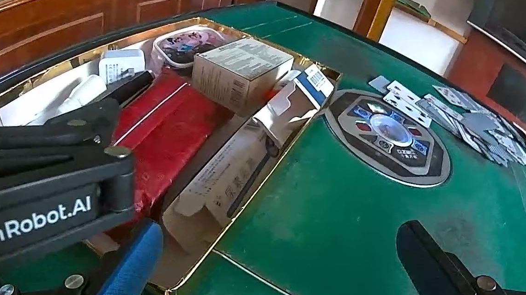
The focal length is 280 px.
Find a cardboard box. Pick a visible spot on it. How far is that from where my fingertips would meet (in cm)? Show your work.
Where the fingertips would meet: pixel (281, 217), depth ≈ 12.9 cm
Cardboard box: pixel (236, 73), depth ≈ 26.2 cm
Ahead = object depth - fingertip depth = 26.2 - 12.9 = 13.3 cm
Right of the fingertips ≈ -4.2 cm
Down from the fingertips ≈ -9.9 cm
Distance = √(ahead² + right² + down²) = √(13.3² + (-4.2)² + (-9.9)²) = 17.1 cm
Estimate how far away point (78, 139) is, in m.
0.07
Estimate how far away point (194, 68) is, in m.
0.28
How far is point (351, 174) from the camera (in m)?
0.26
